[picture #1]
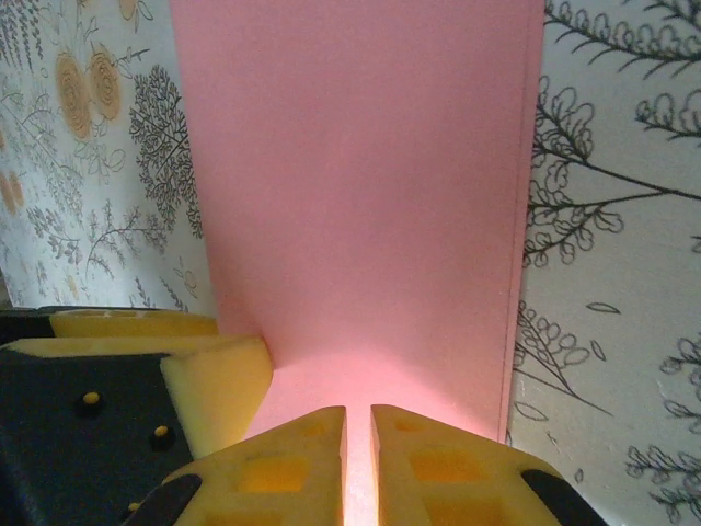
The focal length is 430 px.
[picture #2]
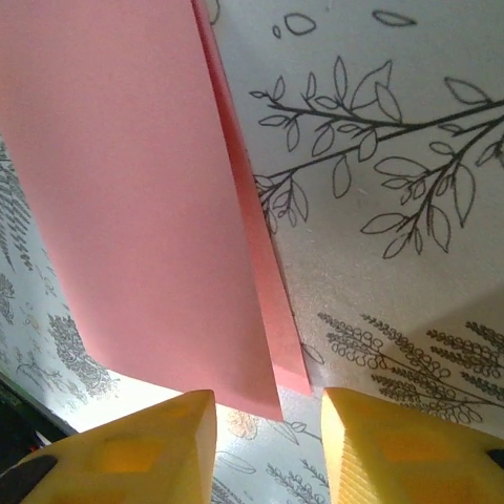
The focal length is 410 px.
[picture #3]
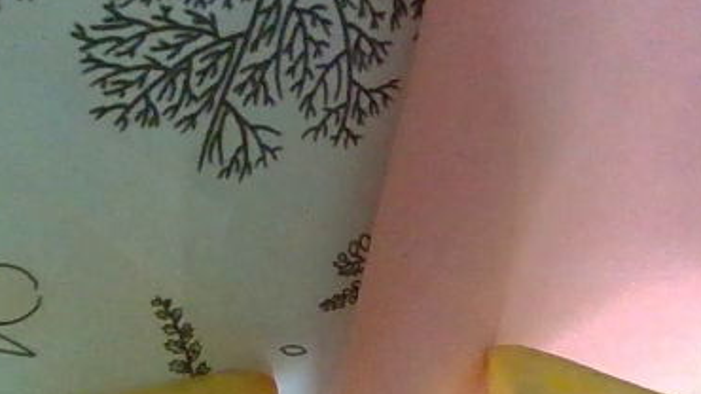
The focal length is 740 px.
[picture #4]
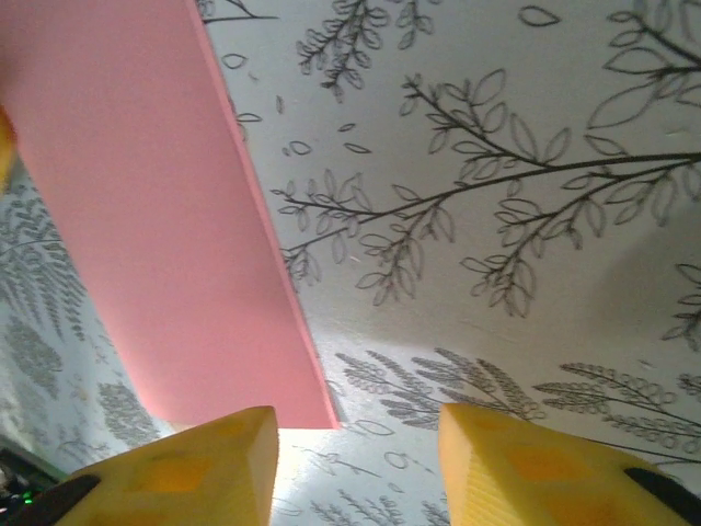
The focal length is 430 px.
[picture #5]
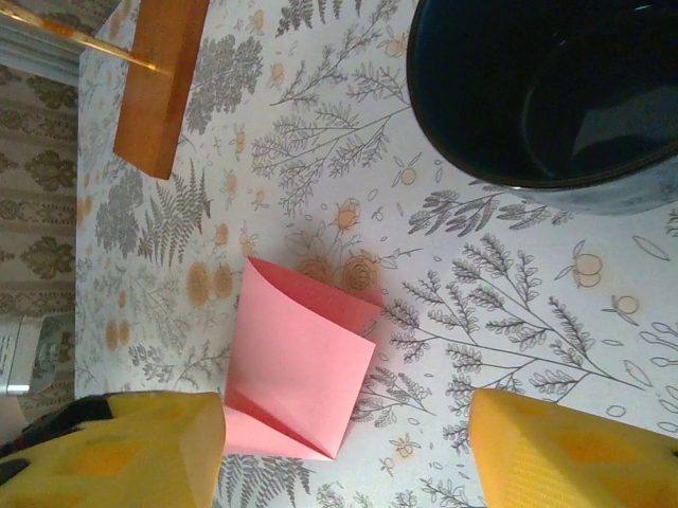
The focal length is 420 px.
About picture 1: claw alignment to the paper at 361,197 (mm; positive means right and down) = +1, -43
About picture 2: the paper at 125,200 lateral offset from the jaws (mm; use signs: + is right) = -38
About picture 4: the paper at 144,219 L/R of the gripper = left
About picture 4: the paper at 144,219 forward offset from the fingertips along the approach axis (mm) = 57
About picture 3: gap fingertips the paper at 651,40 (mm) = 55
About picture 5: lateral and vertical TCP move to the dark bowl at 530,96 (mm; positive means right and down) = +80, -58
